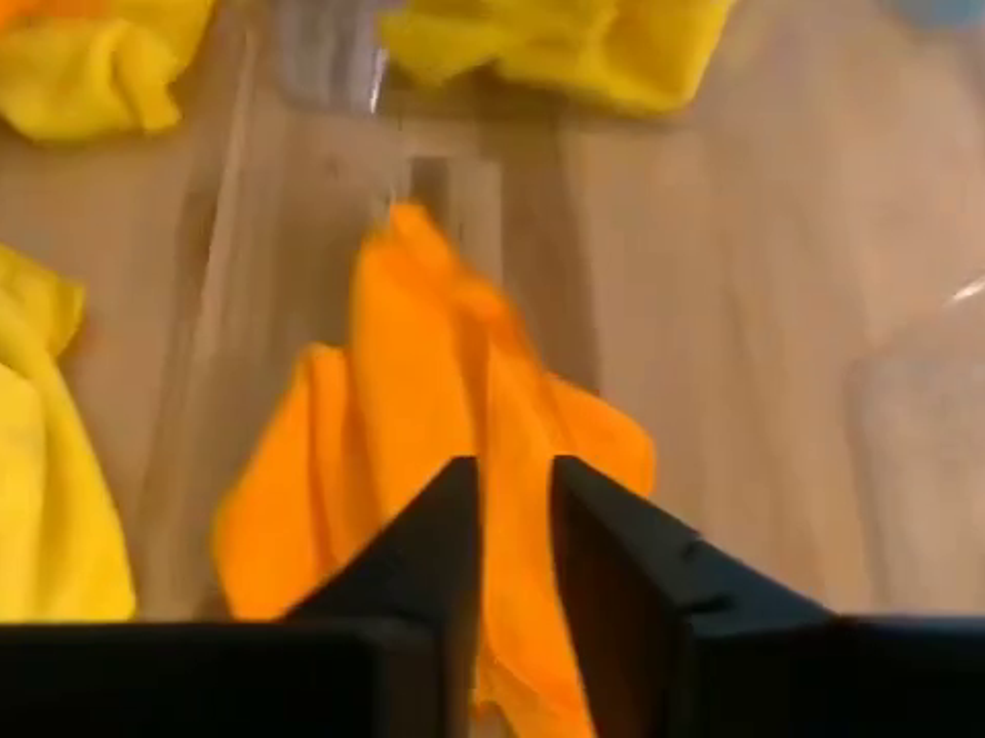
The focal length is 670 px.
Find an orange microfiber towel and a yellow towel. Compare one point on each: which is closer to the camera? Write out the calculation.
Orange microfiber towel: at (436, 390), depth ≈ 25.8 cm
Yellow towel: at (618, 52), depth ≈ 32.8 cm
Comparison: 25.8 < 32.8
Answer: orange microfiber towel
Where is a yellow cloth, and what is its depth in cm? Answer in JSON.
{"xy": [70, 78], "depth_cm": 29.6}
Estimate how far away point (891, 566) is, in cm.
27.4
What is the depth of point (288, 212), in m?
0.31
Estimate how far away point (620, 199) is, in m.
0.33
